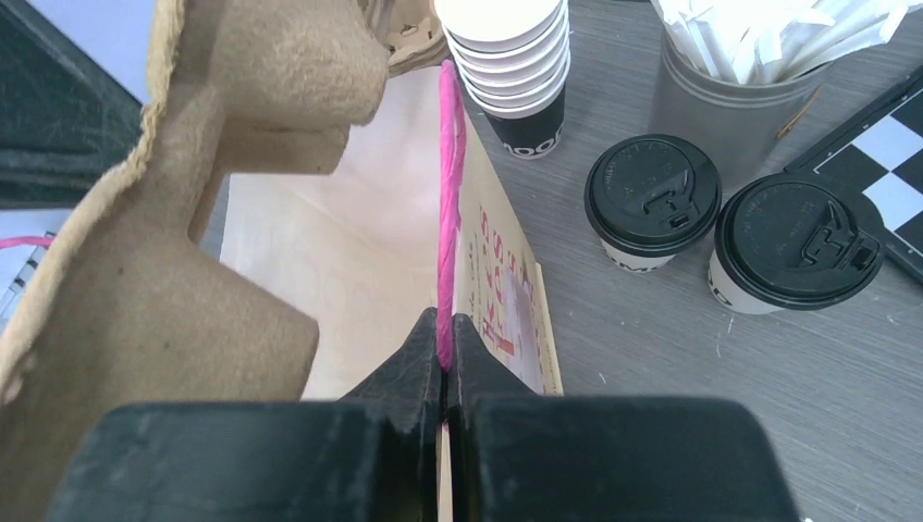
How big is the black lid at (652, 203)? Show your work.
True span ≈ 8.7 cm
Opposite edges: (652, 135), (652, 256)
Span in the image = 256 - 135 = 121 px
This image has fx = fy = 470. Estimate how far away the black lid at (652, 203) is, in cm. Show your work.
Depth = focal length * true span / span in the image = 470 * 8.7 / 121 = 33.8 cm
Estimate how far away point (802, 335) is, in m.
0.372
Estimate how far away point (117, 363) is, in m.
0.072
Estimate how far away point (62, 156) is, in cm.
8.8
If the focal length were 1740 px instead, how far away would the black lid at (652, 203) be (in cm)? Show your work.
Depth = focal length * true span / span in the image = 1740 * 8.7 / 121 = 125.1 cm
